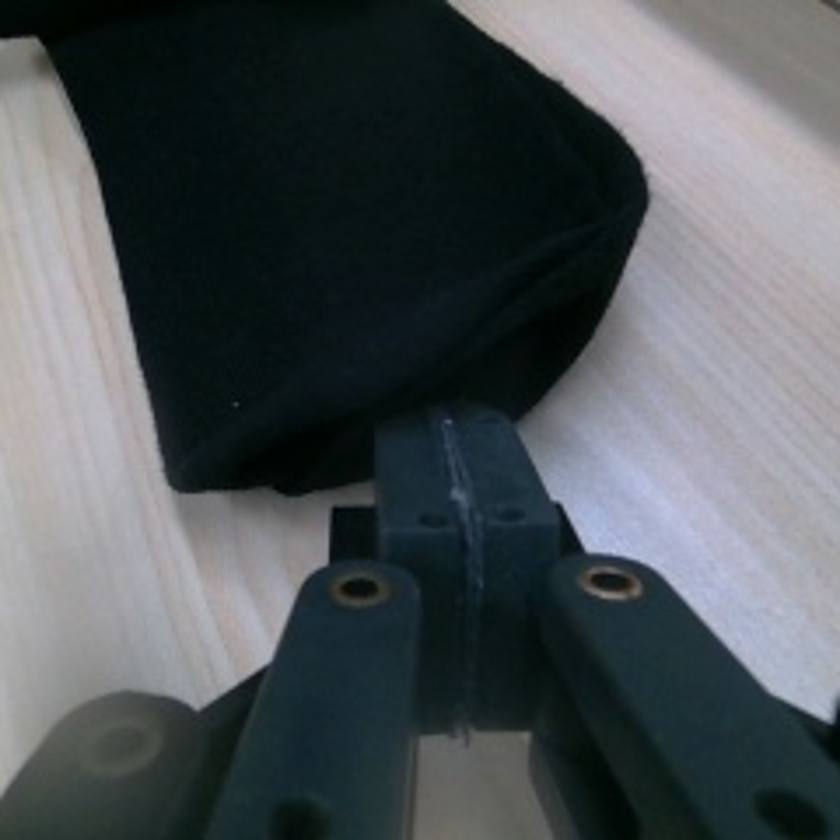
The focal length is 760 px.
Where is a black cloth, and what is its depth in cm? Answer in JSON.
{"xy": [372, 197], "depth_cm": 13.0}
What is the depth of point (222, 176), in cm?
14.1
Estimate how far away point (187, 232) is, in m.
0.135
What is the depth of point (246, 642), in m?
0.109
